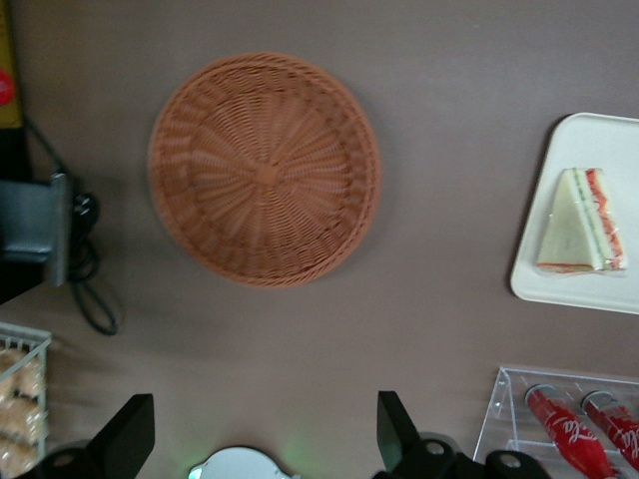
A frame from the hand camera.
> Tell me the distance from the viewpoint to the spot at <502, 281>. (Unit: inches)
22.3in.
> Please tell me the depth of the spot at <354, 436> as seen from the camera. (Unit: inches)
25.9in.
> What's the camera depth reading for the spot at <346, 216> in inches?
20.3in.
